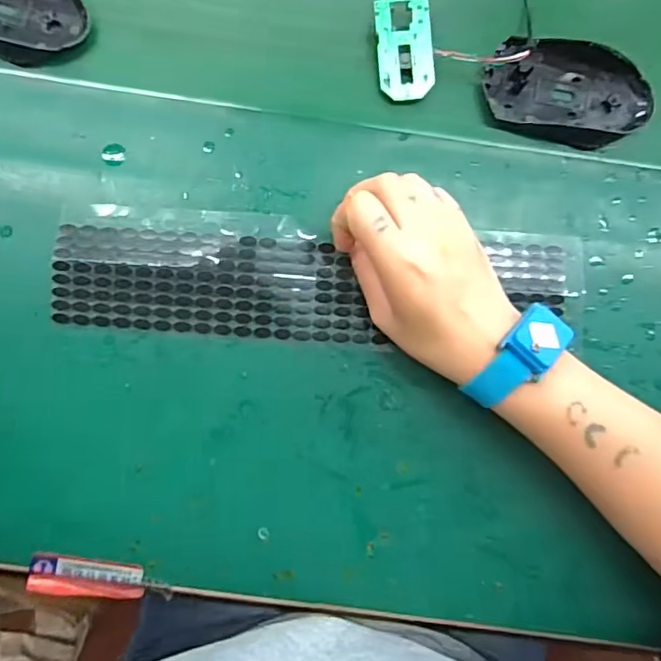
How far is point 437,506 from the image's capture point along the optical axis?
0.353 meters

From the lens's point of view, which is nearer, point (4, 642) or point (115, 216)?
point (115, 216)

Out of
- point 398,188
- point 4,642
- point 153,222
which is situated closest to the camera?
point 398,188

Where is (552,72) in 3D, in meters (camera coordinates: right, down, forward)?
(0.154, -0.180, 0.364)

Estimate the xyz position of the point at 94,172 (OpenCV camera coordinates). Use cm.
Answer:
(-15.0, -10.2, 33.9)

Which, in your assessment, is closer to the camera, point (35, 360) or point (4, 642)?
point (35, 360)

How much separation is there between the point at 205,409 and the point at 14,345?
0.123m

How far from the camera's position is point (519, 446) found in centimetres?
34.8

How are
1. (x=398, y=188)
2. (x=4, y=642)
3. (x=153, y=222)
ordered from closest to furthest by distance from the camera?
(x=398, y=188), (x=153, y=222), (x=4, y=642)

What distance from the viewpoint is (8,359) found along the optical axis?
0.337m

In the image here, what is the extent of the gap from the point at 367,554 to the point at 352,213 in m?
0.205

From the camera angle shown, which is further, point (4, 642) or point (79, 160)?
point (4, 642)

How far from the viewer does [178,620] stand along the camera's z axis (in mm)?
506

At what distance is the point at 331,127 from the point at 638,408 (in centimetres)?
25.1

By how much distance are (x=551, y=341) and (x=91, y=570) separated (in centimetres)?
29.7

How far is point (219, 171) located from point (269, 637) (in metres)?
0.265

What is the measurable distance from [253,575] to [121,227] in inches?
8.87

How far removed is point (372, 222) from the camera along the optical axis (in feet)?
0.936

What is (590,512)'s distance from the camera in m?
0.340

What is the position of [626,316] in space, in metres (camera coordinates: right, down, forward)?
(0.191, -0.011, 0.356)

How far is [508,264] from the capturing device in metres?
0.353

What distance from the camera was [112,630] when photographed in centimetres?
49.8

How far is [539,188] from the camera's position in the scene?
0.355m
